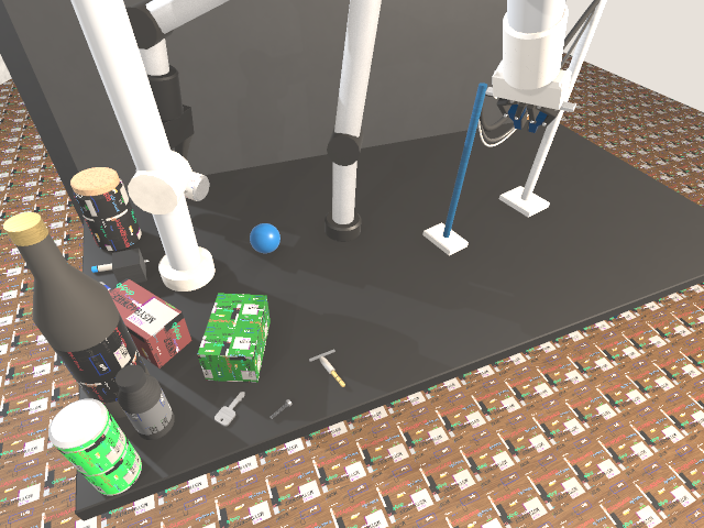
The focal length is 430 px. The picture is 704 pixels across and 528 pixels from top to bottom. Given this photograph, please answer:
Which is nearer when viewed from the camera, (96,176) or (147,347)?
(147,347)

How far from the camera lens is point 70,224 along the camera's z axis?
2346 mm

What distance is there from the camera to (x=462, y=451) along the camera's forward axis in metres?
1.522

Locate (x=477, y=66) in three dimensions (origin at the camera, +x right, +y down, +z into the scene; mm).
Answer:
(365, -573, 1247)

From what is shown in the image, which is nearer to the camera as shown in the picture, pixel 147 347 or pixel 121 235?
pixel 147 347

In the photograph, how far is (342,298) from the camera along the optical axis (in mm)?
753

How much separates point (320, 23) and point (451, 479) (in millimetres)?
1423

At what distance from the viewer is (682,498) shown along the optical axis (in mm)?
1436

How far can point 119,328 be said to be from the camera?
1.667 ft

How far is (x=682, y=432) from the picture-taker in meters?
1.609

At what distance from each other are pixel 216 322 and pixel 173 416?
0.134 m

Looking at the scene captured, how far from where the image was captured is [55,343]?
466 mm

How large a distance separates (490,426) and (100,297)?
1484 millimetres

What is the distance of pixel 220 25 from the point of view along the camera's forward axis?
3.019 ft

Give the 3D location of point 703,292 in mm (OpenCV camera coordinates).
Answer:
(1776, 142, 2171)

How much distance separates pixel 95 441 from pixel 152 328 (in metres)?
0.193

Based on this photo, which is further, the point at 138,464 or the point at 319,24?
the point at 319,24

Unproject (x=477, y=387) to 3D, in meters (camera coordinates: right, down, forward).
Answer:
(0.502, 0.493, 1.713)

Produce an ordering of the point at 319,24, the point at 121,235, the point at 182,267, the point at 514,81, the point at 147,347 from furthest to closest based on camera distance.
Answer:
the point at 319,24
the point at 121,235
the point at 182,267
the point at 147,347
the point at 514,81

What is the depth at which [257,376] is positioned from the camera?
2.044 ft

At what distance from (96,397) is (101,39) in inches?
16.87

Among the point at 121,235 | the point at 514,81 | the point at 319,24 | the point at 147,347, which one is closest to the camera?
the point at 514,81

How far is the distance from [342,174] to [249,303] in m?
0.289
